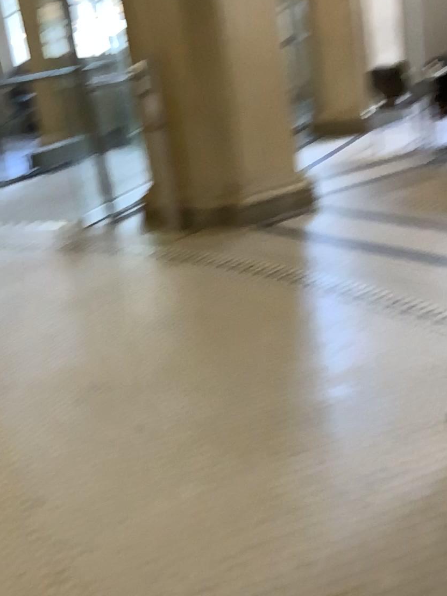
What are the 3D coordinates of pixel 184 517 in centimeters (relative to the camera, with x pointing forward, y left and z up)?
(279, 13, -72)

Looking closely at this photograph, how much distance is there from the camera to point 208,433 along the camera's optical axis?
11.0 ft

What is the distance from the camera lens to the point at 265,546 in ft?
8.43

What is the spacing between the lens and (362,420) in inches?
129

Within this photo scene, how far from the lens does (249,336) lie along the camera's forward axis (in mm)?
4340

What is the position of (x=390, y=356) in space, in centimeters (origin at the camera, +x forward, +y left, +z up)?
(382, -75, -26)

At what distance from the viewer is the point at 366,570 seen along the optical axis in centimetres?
238

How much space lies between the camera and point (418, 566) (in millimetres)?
2365

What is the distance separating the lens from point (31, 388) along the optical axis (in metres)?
4.10

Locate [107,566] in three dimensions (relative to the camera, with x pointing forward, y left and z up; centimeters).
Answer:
(260, 35, -81)

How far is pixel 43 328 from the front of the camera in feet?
16.3

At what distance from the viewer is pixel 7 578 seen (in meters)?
2.63
